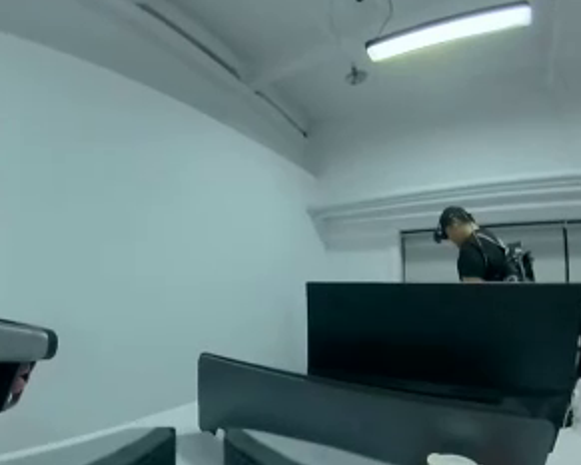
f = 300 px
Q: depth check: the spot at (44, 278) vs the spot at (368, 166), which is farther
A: spot at (368, 166)
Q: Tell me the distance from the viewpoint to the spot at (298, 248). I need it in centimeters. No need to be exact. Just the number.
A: 322
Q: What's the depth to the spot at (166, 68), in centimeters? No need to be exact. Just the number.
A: 231
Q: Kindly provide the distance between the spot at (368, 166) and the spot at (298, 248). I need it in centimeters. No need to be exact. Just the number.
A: 136
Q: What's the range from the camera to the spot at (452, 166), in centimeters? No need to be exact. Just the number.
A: 331
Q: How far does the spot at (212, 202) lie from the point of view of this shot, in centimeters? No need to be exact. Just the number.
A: 220
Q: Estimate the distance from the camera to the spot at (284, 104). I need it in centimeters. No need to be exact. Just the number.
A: 368
